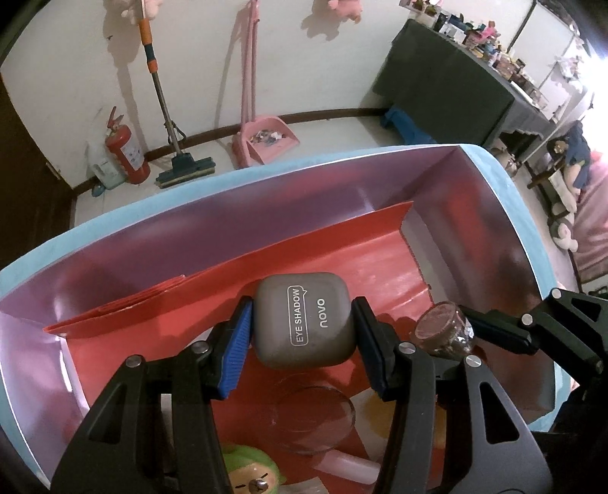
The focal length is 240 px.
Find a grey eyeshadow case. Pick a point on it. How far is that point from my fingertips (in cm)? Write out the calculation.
Where the fingertips would meet: pixel (301, 303), depth ≈ 13.1 cm
Grey eyeshadow case: pixel (303, 321), depth ≈ 10.3 cm
Forward = object depth − fingertip depth = 10.3 − 13.1 = -2.8 cm
Right of the fingertips ≈ 0.1 cm
Down from the fingertips ≈ 0.1 cm
Distance = √(forward² + right² + down²) = √((-2.8)² + 0.1² + 0.1²) = 2.8 cm
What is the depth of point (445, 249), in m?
0.158
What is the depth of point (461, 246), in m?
0.142
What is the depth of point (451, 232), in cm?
14.7
